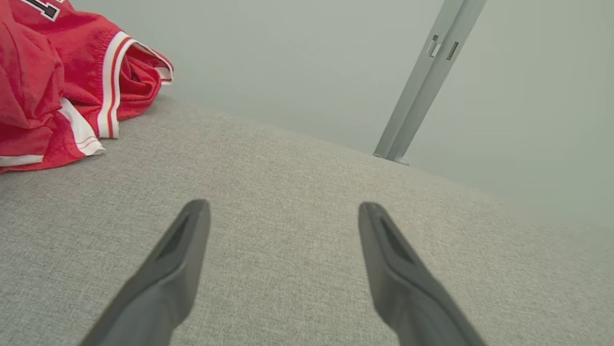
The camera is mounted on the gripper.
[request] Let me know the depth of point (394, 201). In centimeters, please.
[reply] 39 cm
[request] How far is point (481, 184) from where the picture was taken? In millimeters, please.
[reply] 895 mm
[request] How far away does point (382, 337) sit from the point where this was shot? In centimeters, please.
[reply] 24 cm
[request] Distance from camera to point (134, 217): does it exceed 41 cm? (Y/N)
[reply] N
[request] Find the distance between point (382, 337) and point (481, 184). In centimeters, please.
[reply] 75 cm
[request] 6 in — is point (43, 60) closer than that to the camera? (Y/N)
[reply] N
